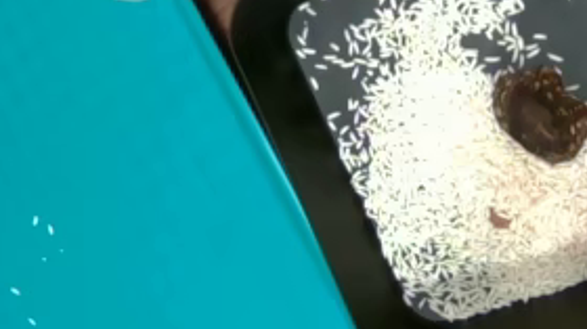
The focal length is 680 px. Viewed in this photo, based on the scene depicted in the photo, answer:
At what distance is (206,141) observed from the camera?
1.169 ft

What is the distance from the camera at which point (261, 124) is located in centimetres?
33.4

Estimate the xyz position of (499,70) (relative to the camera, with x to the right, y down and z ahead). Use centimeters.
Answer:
(9.0, -4.1, 29.3)

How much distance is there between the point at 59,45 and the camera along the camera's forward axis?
0.382 meters

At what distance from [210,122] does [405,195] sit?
10.7 centimetres

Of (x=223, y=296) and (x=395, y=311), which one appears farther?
(x=223, y=296)

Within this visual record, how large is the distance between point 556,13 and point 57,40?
0.868ft

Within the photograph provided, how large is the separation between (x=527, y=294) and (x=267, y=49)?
163 millimetres

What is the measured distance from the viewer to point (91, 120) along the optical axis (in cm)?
38.2

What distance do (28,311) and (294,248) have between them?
0.185m

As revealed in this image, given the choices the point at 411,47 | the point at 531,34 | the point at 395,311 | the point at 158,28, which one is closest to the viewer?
the point at 531,34

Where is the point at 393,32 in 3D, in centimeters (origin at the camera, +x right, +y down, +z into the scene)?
(4.6, -6.1, 30.8)

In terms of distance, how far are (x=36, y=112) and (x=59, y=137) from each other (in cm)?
2.1

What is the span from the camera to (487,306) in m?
0.315

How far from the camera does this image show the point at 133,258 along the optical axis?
38.8cm

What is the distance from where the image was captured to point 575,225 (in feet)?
0.958

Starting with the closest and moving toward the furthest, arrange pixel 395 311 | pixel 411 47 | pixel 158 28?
1. pixel 411 47
2. pixel 395 311
3. pixel 158 28

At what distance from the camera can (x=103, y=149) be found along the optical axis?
0.383 meters

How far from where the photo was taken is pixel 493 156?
29.9 cm

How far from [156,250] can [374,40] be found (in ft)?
0.550

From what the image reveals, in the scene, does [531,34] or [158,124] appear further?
[158,124]

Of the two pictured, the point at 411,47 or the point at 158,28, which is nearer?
the point at 411,47

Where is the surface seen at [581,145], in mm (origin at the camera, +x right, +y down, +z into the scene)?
(122, -8, 284)
